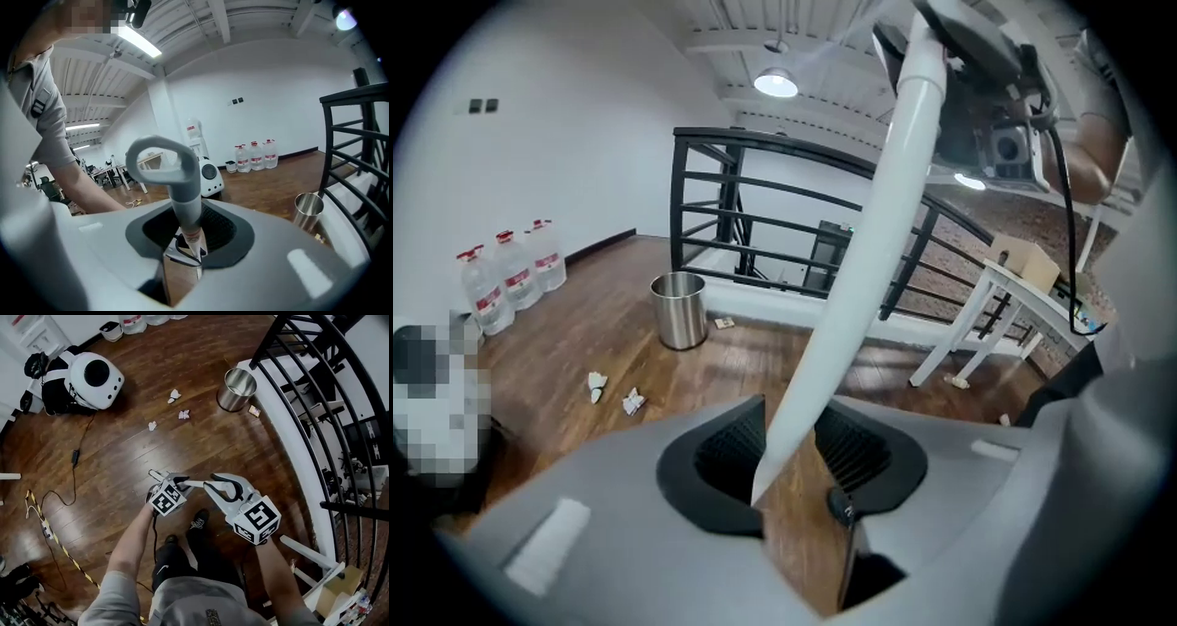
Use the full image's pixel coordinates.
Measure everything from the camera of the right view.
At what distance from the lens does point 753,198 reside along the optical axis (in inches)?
186.10

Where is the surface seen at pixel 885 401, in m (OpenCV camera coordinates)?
(0.496, 0.483, 0.791)

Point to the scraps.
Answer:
[597, 381]

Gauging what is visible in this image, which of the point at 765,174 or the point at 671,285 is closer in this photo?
the point at 671,285

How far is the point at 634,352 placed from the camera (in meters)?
0.695

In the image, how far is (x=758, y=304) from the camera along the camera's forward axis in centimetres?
110.8

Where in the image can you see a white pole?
(845, 281)

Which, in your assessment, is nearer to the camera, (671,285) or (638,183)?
(671,285)

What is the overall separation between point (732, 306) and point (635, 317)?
57.3 cm

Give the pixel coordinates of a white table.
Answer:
(965, 324)

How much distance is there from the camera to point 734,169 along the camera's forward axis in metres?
1.509

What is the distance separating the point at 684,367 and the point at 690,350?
102 millimetres

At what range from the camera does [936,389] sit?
0.903 metres

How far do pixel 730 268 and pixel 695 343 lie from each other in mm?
1390

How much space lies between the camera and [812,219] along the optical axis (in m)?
5.261

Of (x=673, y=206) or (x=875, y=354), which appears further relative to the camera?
(x=875, y=354)

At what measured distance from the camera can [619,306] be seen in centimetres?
89.8

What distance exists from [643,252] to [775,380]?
6.009ft

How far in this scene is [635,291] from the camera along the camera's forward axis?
1.052 m

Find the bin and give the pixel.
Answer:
[680, 311]

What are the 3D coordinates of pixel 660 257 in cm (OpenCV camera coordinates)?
(-121.4, -46.5, 154.3)
